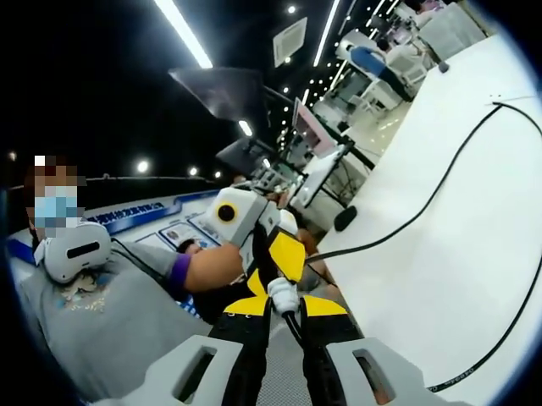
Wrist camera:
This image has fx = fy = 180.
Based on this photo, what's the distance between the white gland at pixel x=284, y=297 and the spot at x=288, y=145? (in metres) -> 5.976m.
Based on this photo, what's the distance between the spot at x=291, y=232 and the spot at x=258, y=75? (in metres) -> 0.529m.
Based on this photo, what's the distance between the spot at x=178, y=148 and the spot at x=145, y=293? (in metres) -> 2.839m.
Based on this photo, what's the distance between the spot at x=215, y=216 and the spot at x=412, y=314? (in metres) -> 0.308m.
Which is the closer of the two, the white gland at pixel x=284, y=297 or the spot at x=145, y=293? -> The white gland at pixel x=284, y=297.
